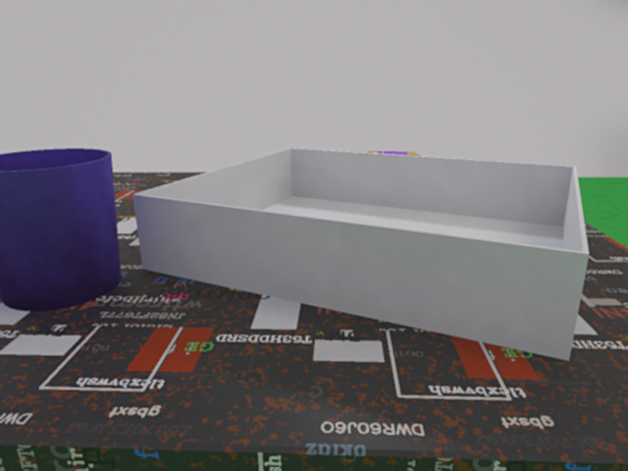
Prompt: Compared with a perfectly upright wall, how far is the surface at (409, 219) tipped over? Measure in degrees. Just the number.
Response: 90

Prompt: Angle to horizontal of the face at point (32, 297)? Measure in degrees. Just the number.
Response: 86

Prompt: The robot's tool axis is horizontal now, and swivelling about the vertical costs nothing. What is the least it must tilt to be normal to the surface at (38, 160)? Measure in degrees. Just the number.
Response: 4

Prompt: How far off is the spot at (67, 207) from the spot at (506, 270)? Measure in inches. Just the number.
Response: 12

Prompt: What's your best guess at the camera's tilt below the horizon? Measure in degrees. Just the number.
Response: 19

